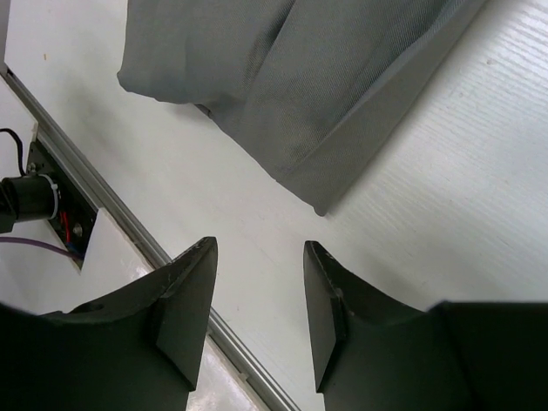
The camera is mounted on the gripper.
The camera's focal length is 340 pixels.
| closest between the clothing at (282, 75) and the rail at (125, 218) | the clothing |
| the rail at (125, 218) distance from the clothing at (282, 75) | 11in |
| the spot at pixel (214, 201) distance from lens | 13in |
| the spot at pixel (287, 113) to the spot at pixel (504, 310) straight line | 9in |
| line length the spot at pixel (44, 284) to the spot at pixel (214, 201) | 17in |
| the spot at pixel (384, 105) distance from lens | 9in |
| depth of the spot at pixel (345, 236) | 10in |
| the spot at pixel (44, 284) vs the spot at pixel (287, 113) closest | the spot at pixel (287, 113) |
